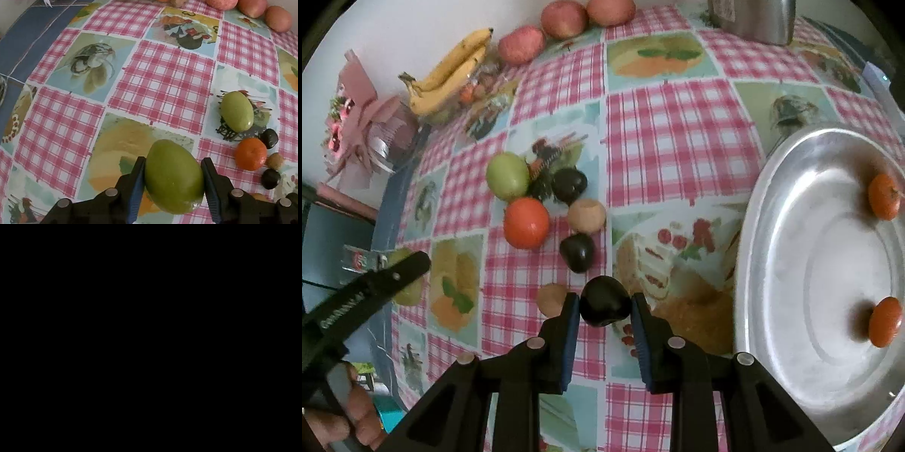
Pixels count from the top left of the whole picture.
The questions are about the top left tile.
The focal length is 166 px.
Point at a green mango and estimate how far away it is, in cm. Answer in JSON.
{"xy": [173, 177], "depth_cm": 8.8}
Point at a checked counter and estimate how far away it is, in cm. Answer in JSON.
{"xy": [163, 78], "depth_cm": 21.8}
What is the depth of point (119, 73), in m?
0.213
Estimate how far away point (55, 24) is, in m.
0.242
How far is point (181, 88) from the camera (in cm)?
21.6
